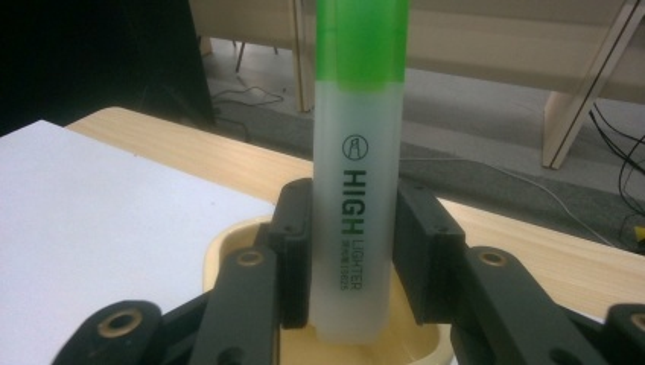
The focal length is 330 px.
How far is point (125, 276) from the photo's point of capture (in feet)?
0.87

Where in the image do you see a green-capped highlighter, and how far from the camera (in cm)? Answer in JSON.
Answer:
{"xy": [355, 175], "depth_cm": 8.7}

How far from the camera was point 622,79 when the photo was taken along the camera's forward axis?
1159 millimetres

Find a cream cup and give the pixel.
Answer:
(213, 257)

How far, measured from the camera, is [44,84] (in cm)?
90.6

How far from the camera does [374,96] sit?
82 mm

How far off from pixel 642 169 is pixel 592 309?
166.6 centimetres

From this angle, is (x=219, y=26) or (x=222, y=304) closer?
(x=222, y=304)

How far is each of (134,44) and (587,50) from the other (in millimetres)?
1543

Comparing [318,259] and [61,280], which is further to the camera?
[61,280]

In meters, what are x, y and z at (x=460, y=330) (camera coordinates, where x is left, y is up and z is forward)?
(-0.030, -0.032, 0.071)

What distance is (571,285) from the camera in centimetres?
27.0

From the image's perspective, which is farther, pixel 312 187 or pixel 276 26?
pixel 276 26

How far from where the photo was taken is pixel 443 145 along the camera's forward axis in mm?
1595

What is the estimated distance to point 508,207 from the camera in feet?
4.22

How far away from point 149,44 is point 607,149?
2.00 m

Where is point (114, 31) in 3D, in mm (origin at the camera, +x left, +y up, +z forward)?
(639, 467, 1013)

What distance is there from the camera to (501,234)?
1.021ft

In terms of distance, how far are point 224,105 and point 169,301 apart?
181.5 centimetres
